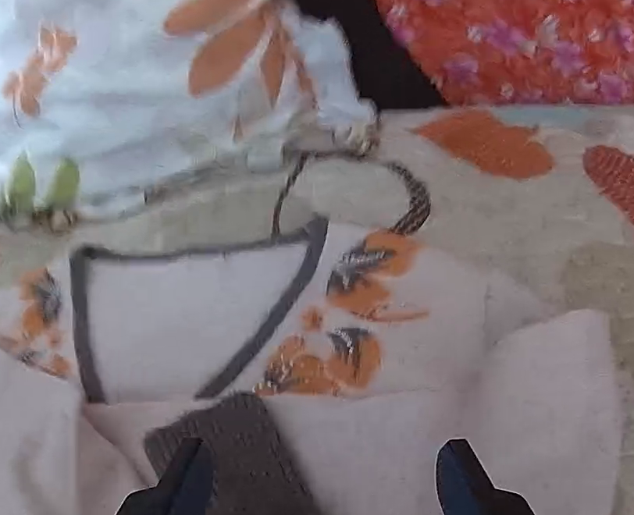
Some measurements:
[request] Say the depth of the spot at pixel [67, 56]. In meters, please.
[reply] About 0.316 meters.
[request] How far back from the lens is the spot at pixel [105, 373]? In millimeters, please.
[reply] About 255 millimeters.
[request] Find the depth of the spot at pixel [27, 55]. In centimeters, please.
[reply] About 32.8 centimeters.
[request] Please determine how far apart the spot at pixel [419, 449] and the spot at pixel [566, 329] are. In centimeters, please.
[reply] About 7.8 centimeters.
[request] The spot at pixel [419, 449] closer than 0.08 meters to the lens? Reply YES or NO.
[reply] NO.
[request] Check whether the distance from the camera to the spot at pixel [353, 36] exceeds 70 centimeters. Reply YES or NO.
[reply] NO.
